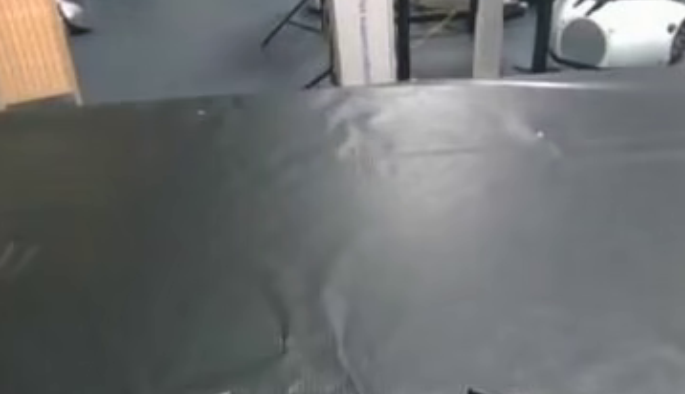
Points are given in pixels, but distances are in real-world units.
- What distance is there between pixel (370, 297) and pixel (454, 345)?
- 6.1 cm.
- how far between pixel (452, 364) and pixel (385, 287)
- 7.2 cm.
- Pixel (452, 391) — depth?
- 29.2 cm.
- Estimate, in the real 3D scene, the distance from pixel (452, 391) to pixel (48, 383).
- 21.3 cm.
